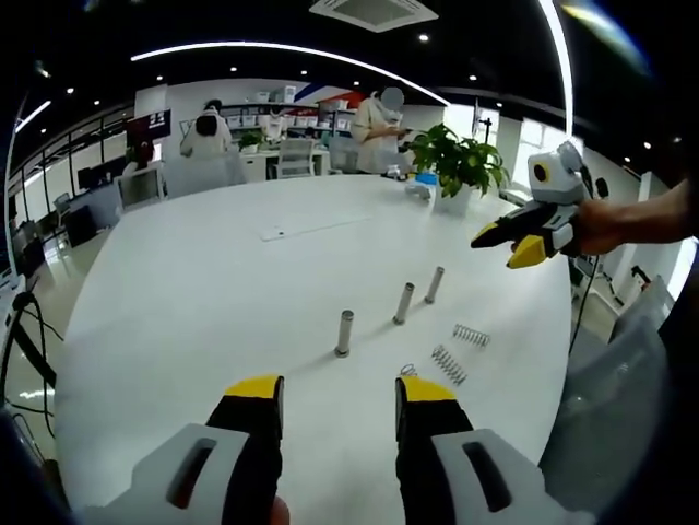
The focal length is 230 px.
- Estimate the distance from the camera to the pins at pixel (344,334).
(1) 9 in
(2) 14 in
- 1
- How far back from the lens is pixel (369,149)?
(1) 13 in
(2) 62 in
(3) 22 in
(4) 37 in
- 2
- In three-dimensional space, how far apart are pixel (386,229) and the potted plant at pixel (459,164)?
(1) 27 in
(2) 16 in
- 2
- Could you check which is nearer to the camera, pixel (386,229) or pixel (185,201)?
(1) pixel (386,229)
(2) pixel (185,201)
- 1
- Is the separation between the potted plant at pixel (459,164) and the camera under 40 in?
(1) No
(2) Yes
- 2
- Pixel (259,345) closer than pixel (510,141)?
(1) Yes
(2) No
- 1
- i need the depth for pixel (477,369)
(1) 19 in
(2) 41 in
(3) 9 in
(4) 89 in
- 3
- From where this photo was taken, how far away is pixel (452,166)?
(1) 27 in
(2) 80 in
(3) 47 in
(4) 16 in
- 1
